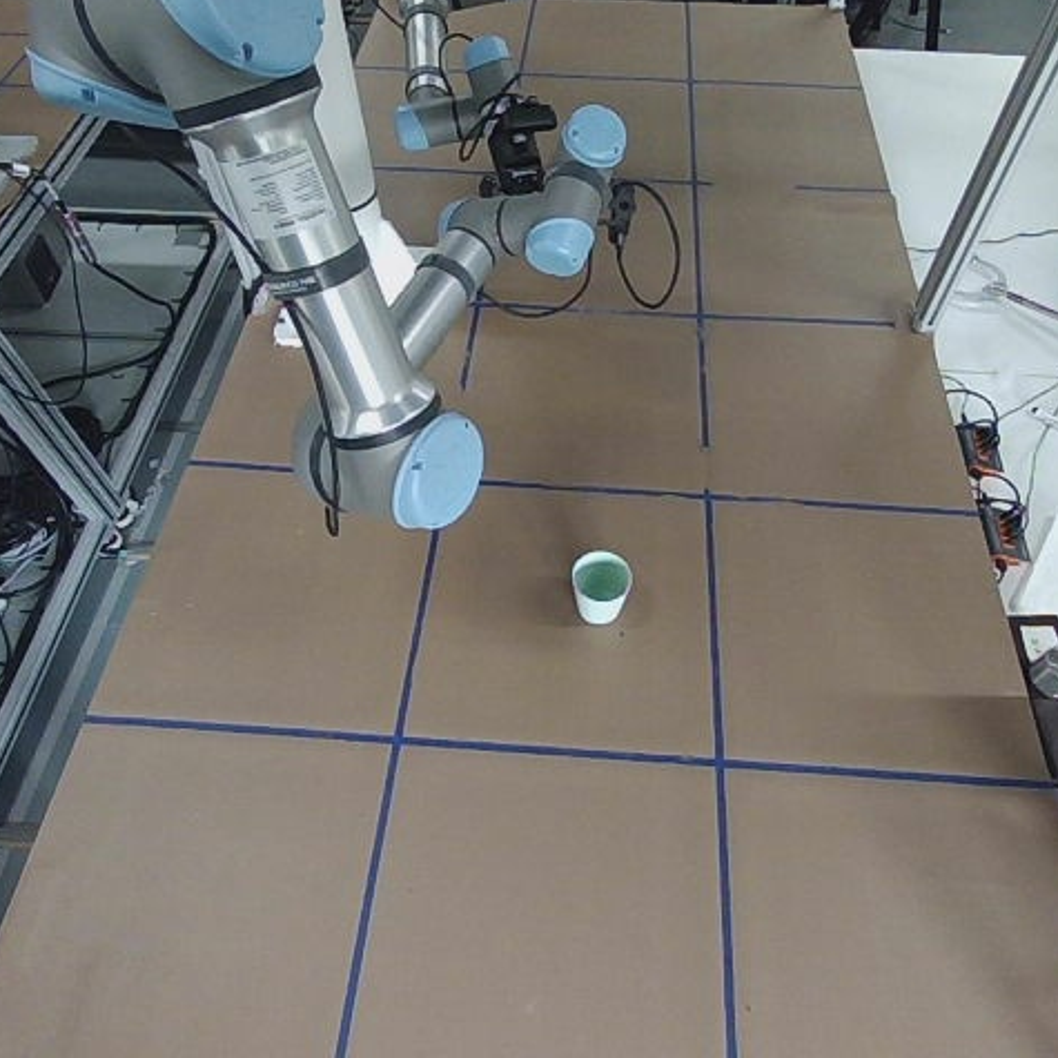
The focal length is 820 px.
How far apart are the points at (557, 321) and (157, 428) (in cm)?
142.4
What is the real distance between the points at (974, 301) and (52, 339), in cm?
247.7
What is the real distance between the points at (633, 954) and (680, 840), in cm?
13.2
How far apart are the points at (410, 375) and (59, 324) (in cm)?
223.7
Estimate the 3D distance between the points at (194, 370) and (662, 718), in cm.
203.7
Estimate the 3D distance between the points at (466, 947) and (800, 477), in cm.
79.8
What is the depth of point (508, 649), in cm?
109.1
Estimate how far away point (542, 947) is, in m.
0.891
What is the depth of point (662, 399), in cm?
135.1
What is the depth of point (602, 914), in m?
0.910
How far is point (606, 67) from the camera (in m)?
1.958
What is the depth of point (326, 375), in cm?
74.9
